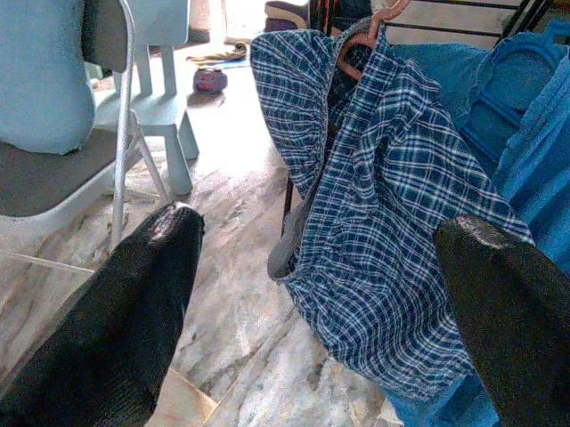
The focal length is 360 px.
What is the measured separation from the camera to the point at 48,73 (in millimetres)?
704

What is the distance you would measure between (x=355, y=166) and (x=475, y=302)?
0.876 ft

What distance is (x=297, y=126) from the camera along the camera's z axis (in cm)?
41.3

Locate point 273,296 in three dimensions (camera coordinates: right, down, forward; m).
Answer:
(-0.039, 0.232, 0.986)

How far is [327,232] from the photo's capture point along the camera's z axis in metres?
0.404

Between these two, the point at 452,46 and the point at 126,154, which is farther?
the point at 126,154

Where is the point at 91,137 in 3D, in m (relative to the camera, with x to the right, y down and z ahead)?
(-0.462, -0.175, 0.842)

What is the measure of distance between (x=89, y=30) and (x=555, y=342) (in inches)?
35.22

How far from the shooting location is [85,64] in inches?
28.70

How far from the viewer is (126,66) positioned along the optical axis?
729mm

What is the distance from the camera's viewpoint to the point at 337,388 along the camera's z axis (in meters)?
0.814

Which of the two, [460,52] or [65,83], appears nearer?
[460,52]

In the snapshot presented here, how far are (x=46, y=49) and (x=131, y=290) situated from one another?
0.832 m

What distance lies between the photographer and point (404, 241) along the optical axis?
362 millimetres

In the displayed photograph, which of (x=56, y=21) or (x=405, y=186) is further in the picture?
(x=56, y=21)

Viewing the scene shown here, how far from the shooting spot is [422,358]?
0.377 meters

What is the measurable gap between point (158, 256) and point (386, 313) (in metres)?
0.387

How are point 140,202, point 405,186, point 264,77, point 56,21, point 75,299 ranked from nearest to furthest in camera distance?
point 75,299 < point 405,186 < point 264,77 < point 56,21 < point 140,202

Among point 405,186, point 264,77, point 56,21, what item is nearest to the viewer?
point 405,186

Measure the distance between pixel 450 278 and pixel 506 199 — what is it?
23.5 cm

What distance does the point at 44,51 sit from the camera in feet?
2.269

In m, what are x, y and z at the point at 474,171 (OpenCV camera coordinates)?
(0.147, -0.032, 0.285)

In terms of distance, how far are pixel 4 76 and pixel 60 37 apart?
5.79 inches
